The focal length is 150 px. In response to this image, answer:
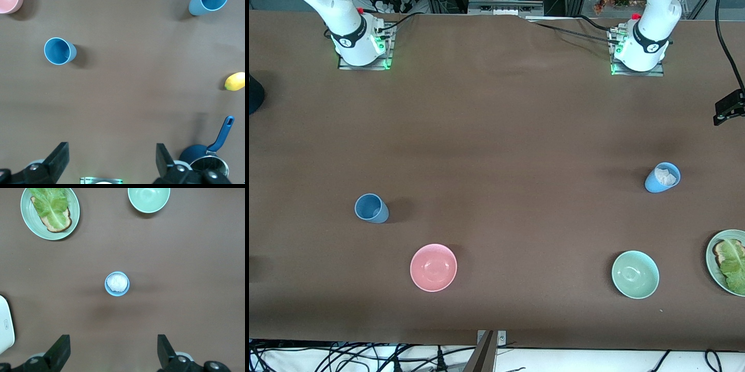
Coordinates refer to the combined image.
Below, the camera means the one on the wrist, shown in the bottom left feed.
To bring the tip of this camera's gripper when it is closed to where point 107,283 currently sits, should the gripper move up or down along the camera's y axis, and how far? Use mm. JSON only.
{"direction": "up", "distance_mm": 55}

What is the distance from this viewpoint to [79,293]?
58.5 cm

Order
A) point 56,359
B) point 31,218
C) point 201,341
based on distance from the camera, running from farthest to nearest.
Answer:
1. point 201,341
2. point 31,218
3. point 56,359

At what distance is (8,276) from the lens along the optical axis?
0.569 m

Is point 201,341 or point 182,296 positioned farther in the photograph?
point 201,341

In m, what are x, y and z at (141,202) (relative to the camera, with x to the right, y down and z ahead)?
(0.060, -0.275, 0.510)

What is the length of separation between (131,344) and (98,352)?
0.147 meters

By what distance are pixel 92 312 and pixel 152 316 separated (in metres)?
0.242

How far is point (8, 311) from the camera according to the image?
0.577 metres

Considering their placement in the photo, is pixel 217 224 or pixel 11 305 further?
pixel 11 305

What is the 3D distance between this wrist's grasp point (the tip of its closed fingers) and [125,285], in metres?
0.344

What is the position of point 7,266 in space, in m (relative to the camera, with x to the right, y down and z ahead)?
(-0.444, -0.060, 0.562)

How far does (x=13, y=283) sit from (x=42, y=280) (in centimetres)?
11.6

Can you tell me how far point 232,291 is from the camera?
1.931 feet

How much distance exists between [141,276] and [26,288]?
451mm

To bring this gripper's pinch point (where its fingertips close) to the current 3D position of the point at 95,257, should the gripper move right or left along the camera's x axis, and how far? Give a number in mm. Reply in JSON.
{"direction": "left", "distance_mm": 96}

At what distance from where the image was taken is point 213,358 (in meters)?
0.647

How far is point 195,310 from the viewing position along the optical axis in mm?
603

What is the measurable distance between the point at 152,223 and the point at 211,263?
0.273m

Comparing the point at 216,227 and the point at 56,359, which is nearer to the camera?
the point at 56,359

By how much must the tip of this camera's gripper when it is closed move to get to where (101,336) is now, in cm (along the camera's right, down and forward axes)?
(-8.4, 16.6, 45.7)

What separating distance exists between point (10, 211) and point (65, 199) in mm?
210

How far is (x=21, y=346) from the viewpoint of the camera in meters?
0.627

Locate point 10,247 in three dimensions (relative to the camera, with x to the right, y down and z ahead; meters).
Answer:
(-0.424, -0.126, 0.549)

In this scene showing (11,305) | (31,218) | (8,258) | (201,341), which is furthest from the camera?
(201,341)

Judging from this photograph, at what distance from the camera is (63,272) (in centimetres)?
56.8

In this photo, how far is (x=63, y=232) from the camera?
53.0 cm
